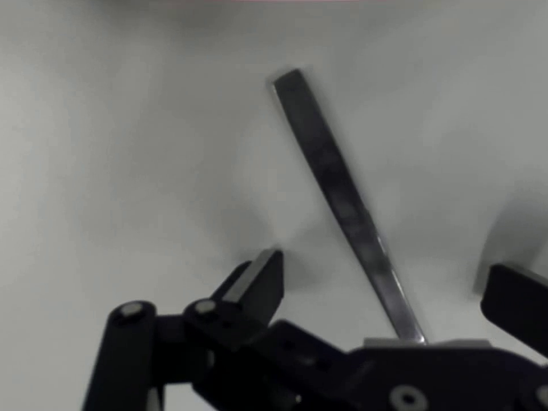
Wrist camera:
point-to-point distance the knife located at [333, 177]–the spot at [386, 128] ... 0.02 m
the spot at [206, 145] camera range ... 0.13 m
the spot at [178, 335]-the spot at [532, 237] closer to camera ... the spot at [178, 335]
